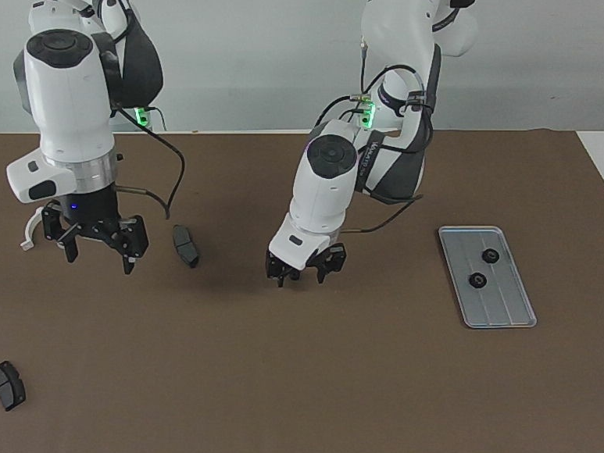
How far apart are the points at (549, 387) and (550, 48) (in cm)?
147.2
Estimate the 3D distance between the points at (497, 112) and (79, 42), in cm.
198.4
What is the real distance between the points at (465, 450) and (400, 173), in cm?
48.6
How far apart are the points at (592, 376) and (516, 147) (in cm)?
58.7
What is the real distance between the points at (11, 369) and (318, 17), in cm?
143.7
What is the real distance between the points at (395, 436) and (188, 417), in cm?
35.6
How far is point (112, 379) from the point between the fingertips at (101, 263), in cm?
25.1
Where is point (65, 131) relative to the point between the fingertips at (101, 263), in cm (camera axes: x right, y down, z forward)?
2.5, -16.6, -19.9
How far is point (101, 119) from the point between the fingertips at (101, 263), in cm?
26.5
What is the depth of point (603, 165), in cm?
120.4
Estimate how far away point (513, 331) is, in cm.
93.4
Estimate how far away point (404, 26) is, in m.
0.720
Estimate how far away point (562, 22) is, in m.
1.739
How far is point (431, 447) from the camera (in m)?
0.806
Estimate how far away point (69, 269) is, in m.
0.998
